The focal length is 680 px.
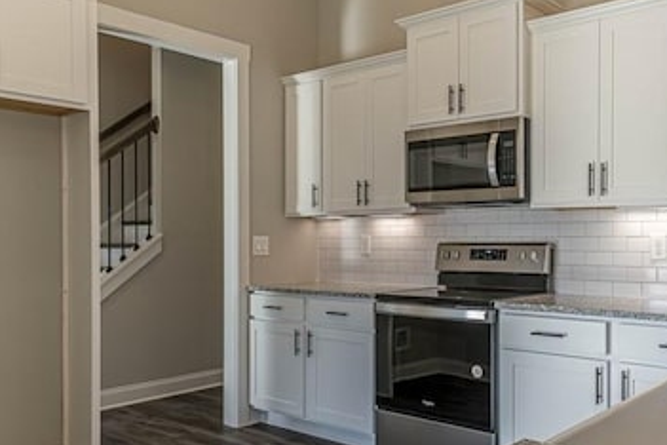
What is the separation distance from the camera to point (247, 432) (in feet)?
14.2

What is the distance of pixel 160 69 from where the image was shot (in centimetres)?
567

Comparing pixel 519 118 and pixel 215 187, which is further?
pixel 215 187

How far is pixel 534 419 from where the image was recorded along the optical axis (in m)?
3.03

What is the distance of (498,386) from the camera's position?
3.16 meters

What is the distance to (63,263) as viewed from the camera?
12.2 feet

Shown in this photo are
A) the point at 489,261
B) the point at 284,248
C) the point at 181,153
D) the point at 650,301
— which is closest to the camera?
the point at 650,301

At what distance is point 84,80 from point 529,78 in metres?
2.19

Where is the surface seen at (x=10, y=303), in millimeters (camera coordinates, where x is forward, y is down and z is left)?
(3543, 401, 1563)

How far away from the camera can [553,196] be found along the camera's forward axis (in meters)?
3.34

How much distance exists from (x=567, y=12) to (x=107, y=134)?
4230 mm

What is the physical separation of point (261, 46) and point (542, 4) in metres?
1.97

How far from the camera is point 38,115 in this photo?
3.64m

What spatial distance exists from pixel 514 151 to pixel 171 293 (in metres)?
3.15

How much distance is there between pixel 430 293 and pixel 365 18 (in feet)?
7.11

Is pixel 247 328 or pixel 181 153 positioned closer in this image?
pixel 247 328

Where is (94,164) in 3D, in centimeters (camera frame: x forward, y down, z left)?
(356, -28, 117)

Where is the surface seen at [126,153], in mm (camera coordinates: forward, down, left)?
(6257, -602, 1787)

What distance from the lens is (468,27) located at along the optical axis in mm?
3654

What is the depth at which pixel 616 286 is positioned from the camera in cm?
337

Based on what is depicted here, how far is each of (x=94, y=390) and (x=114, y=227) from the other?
2.87m

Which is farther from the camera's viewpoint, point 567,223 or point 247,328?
point 247,328

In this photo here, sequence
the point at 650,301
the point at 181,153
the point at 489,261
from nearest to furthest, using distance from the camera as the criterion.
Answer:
the point at 650,301 → the point at 489,261 → the point at 181,153
